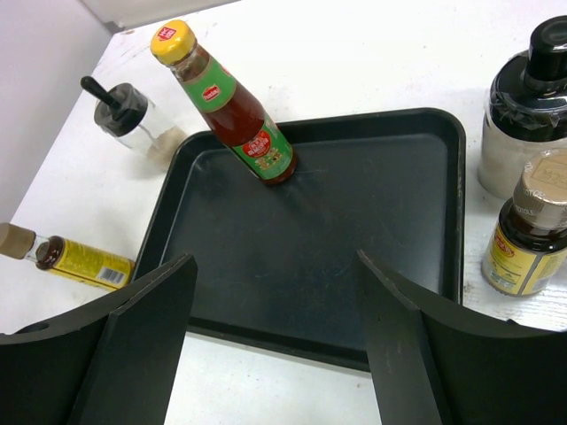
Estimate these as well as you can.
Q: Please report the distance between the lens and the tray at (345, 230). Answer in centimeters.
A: It's 34 cm away.
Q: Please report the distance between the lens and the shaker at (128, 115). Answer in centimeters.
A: It's 40 cm away.
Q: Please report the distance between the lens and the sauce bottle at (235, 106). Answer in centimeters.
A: It's 30 cm away.
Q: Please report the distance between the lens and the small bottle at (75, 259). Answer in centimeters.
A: It's 36 cm away.
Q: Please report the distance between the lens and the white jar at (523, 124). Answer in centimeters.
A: It's 21 cm away.
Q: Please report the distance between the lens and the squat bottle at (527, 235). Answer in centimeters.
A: It's 18 cm away.
